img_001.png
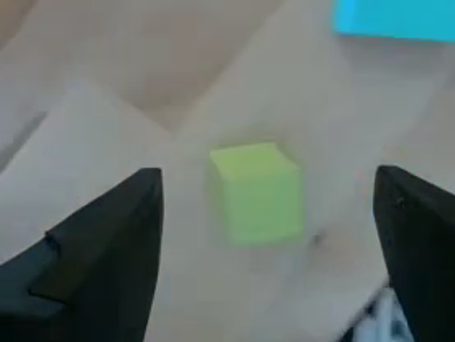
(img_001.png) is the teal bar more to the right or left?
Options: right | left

right

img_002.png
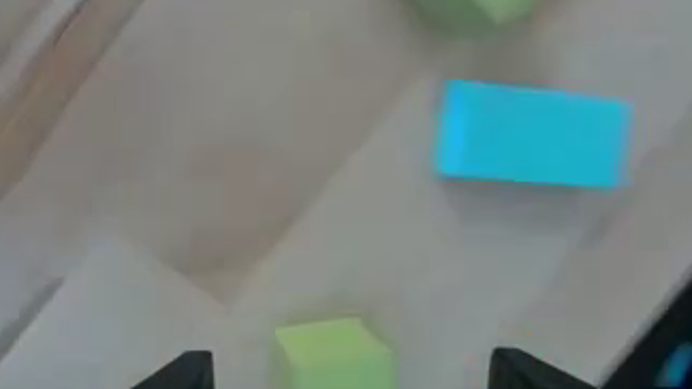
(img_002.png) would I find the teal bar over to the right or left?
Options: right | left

right

